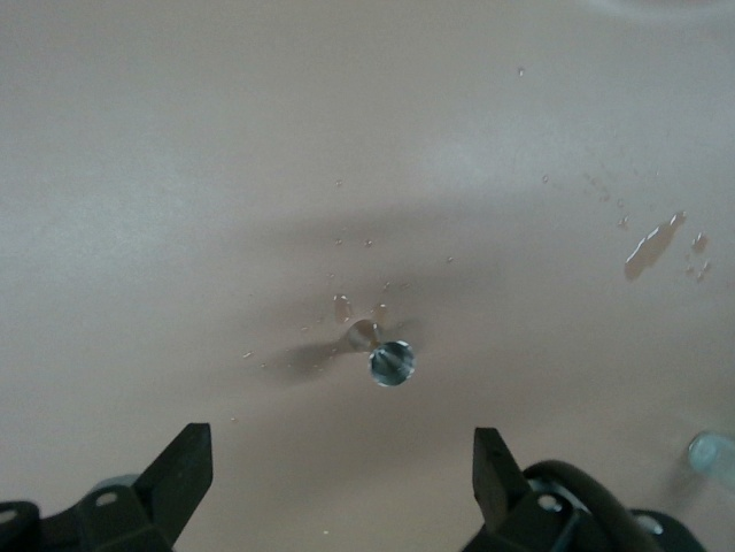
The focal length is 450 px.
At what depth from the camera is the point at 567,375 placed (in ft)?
2.15

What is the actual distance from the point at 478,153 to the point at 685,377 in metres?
0.52

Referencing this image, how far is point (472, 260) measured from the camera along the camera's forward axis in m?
0.59

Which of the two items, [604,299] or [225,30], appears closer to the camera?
[225,30]

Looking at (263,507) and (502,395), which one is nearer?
(263,507)

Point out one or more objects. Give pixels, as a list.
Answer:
- jigger (388, 359)

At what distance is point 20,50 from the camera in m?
0.43

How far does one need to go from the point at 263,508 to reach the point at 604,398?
0.52 metres

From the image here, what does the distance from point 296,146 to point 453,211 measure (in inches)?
8.30

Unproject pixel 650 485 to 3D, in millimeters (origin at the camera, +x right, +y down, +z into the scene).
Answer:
(462, 338, 729)

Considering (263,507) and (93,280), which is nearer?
(93,280)

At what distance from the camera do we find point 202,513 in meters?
0.54

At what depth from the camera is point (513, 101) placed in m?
0.58

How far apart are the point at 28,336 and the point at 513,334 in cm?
58.3

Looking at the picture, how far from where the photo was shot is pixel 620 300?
26.20 inches

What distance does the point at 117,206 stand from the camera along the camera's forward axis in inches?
18.53

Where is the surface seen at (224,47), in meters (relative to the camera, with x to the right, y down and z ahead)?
(-0.159, -0.253, 0.479)

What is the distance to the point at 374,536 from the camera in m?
0.60
